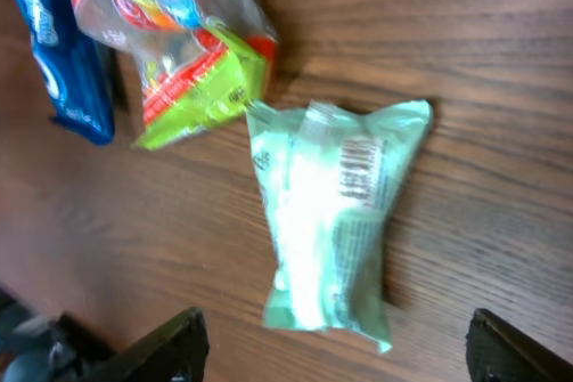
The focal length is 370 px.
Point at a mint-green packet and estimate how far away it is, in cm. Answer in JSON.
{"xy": [332, 154], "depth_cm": 15.2}
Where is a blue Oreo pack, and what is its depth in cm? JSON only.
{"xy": [68, 55], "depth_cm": 23.6}
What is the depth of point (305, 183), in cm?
15.5
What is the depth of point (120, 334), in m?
0.43
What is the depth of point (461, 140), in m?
0.16
